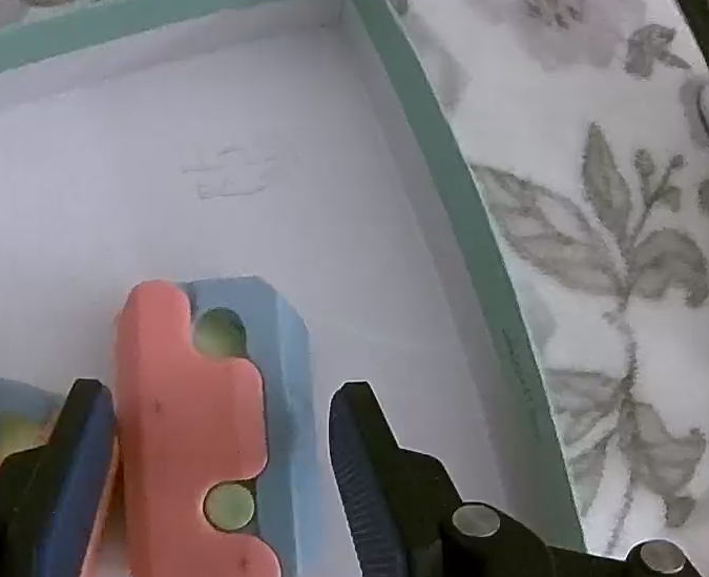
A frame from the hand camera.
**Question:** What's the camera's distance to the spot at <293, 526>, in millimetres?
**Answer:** 132

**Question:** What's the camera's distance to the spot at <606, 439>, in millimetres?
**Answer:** 173

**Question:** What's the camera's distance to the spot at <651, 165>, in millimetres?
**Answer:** 196

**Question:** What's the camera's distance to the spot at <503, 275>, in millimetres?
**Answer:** 144

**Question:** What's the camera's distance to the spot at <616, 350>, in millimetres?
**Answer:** 179

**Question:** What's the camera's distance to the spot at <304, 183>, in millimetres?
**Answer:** 169

